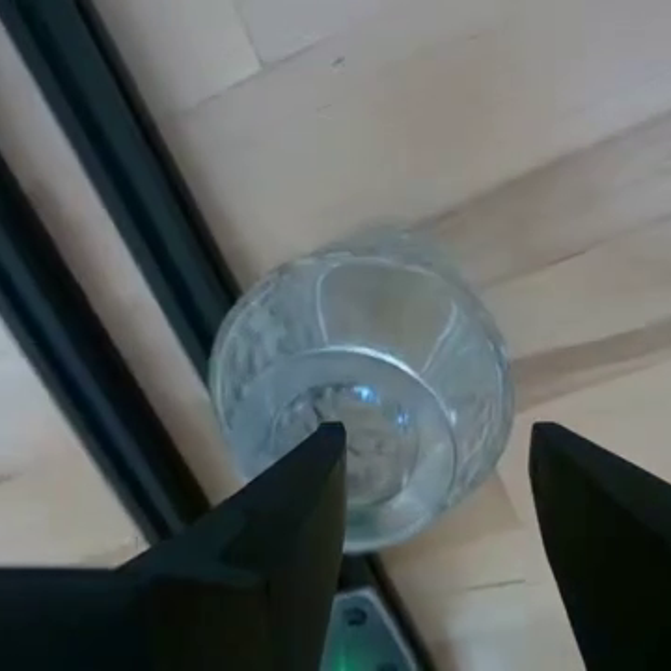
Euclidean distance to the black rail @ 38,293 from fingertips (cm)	16.2
